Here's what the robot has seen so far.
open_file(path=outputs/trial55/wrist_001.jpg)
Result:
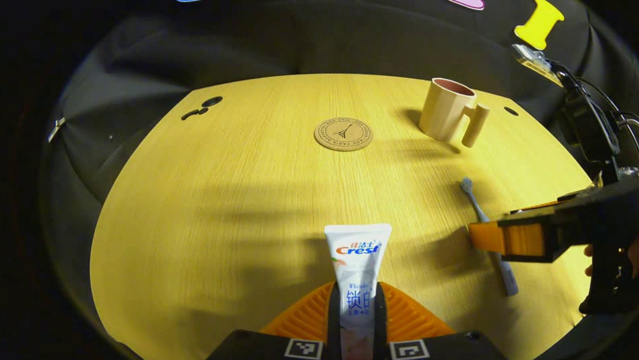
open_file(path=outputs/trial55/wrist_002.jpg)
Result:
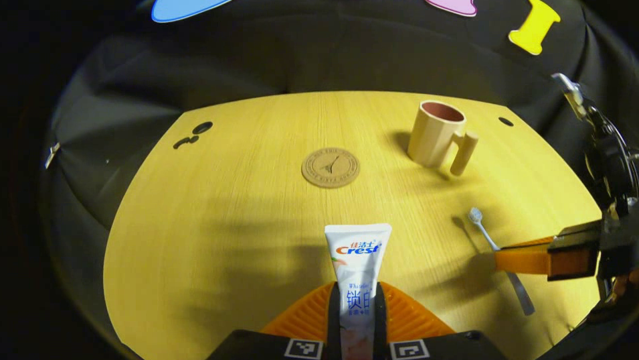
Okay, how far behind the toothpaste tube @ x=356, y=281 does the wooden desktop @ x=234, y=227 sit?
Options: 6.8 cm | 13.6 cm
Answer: 13.6 cm
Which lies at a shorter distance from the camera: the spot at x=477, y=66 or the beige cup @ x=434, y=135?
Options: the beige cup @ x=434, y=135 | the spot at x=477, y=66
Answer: the beige cup @ x=434, y=135
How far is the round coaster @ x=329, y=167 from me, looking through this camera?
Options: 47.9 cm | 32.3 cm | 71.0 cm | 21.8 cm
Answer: 32.3 cm
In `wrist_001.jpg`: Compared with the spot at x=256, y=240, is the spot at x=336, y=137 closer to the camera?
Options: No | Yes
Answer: No
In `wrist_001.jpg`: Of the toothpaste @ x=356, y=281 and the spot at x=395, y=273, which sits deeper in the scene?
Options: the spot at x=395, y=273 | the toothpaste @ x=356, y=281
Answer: the spot at x=395, y=273
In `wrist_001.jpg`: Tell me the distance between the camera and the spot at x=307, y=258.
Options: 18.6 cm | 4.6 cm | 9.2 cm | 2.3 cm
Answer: 18.6 cm
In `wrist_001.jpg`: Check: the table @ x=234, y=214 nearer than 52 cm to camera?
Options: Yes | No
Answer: Yes
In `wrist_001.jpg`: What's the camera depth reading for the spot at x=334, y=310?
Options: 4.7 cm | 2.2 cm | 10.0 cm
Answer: 10.0 cm
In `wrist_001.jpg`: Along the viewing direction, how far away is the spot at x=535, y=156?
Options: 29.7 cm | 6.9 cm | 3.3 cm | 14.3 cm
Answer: 29.7 cm
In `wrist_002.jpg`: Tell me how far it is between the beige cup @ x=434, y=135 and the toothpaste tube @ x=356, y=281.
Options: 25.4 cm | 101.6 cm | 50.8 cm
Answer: 25.4 cm
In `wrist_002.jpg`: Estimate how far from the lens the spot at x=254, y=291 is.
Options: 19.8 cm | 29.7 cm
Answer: 19.8 cm
